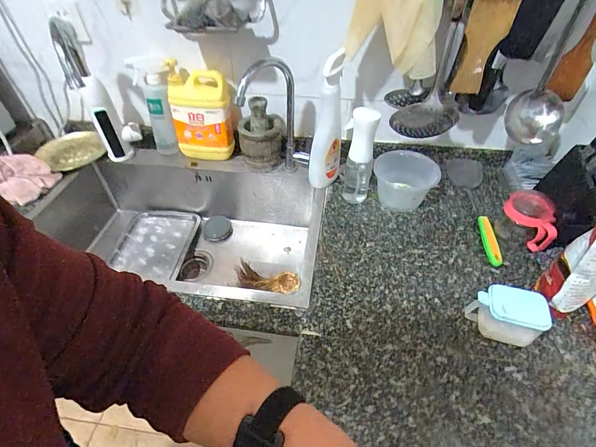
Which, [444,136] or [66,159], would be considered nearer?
[444,136]

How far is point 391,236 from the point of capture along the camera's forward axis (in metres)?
0.740

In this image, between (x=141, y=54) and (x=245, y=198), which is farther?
(x=245, y=198)

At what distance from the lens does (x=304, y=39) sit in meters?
0.828

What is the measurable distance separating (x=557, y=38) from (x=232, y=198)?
0.798m

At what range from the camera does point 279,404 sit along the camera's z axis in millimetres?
271

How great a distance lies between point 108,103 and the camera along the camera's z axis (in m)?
0.844

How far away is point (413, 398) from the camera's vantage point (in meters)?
0.508

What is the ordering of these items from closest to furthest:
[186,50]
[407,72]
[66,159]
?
[407,72], [186,50], [66,159]

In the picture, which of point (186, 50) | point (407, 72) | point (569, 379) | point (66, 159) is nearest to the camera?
point (569, 379)

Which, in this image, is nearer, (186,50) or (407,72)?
(407,72)

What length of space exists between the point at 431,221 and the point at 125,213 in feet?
2.982

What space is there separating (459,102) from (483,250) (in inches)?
11.64

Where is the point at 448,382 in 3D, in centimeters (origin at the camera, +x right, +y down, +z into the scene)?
(23.0, 24.3, 52.2)

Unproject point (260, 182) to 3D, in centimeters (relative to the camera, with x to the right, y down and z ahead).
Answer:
(-10.2, -11.3, 93.5)

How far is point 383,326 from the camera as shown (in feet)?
1.955

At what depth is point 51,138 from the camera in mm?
1054

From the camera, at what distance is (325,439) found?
250 millimetres

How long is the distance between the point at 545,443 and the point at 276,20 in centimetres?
91.8

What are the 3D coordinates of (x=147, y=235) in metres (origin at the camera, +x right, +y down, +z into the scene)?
(-0.450, 0.036, 1.016)

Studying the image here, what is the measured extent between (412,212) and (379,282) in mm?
208

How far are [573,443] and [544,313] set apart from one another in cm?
16.8

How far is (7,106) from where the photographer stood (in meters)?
0.967
